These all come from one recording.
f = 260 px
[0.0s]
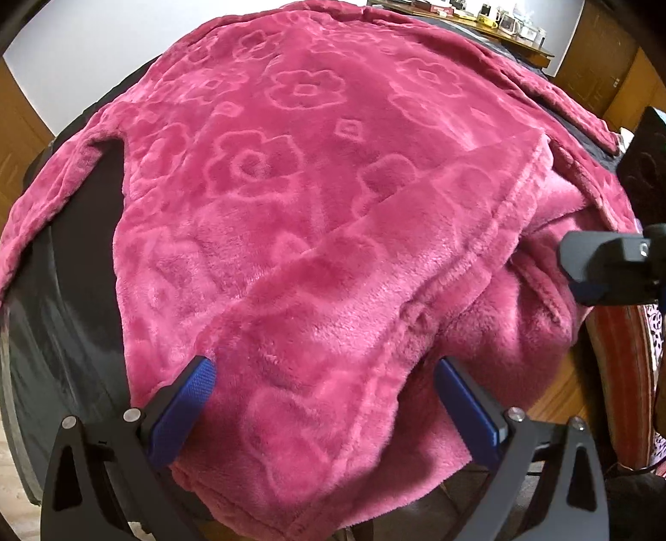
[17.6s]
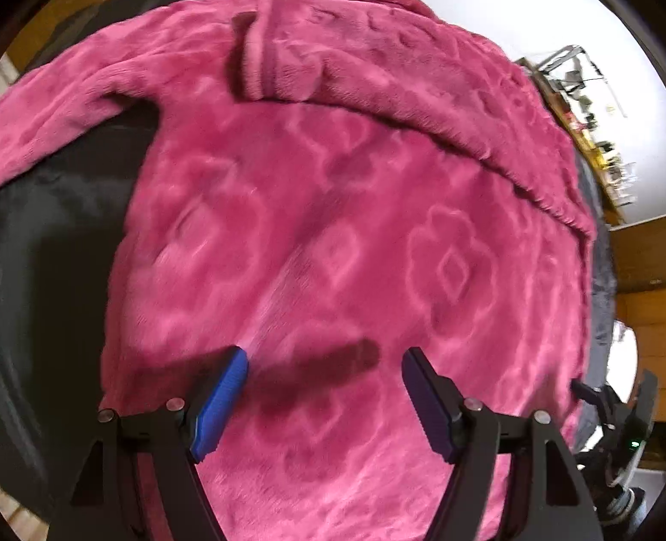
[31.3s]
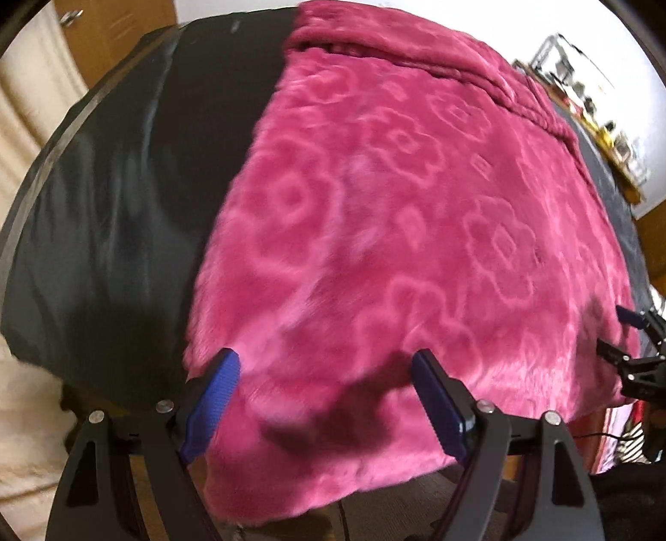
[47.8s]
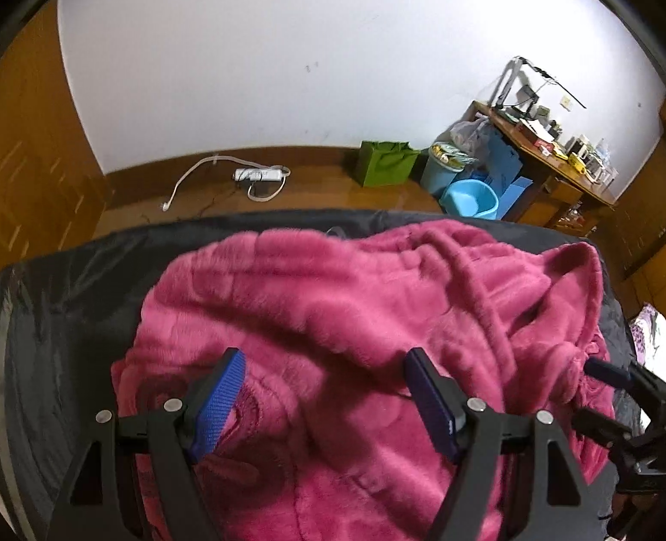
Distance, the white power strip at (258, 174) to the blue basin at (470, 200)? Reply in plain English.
Around 119.4 cm, point to point.
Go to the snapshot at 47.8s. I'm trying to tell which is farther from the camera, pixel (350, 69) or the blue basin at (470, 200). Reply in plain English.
Farther: the blue basin at (470, 200)
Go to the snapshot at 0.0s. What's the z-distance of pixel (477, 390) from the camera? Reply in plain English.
Estimated at 7.0 cm.
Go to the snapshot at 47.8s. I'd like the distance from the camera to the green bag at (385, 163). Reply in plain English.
It's roughly 133.9 cm from the lens.
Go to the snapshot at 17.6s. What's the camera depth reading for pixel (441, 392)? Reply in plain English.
Estimated at 7.8 cm.
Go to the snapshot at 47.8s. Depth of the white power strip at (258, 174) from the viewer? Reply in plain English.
The depth is 126.0 cm.
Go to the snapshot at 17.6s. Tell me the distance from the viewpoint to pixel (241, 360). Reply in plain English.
Estimated at 10.3 cm.
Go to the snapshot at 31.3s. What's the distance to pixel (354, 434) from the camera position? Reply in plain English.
About 10.3 cm.
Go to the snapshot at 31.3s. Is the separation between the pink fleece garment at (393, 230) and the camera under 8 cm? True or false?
False.
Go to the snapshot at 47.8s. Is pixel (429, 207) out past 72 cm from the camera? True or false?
True.
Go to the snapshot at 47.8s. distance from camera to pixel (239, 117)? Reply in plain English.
Depth: 104.6 cm.
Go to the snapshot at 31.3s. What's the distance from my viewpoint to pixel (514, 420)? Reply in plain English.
6.4 cm.
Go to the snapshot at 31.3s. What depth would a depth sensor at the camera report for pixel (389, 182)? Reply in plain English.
Somewhere near 14.3 cm.
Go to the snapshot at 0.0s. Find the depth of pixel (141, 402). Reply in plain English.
I'd say 9.0 cm.
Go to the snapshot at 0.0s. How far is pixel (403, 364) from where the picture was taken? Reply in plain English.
Around 8.6 cm.
